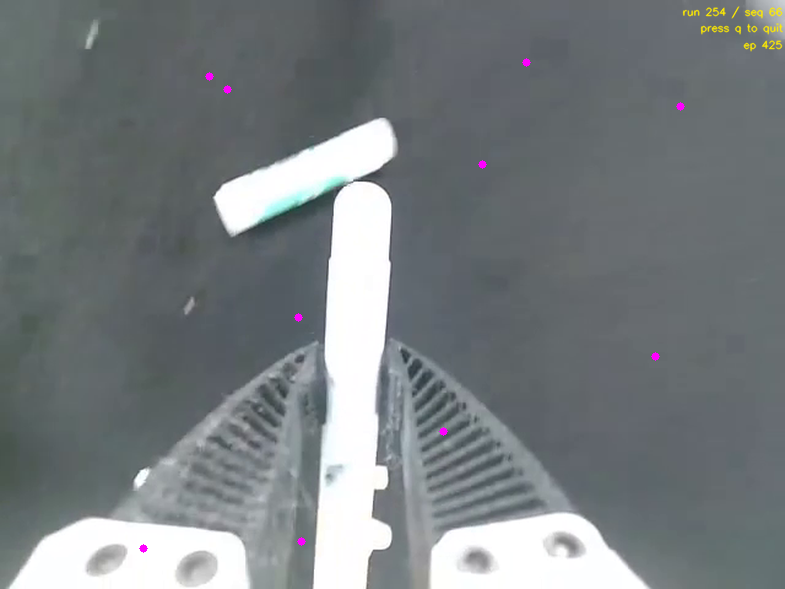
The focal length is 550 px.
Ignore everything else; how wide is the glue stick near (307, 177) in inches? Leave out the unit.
0.9

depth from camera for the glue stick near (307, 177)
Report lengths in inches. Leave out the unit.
10.7

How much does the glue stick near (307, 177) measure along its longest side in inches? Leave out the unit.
3.8

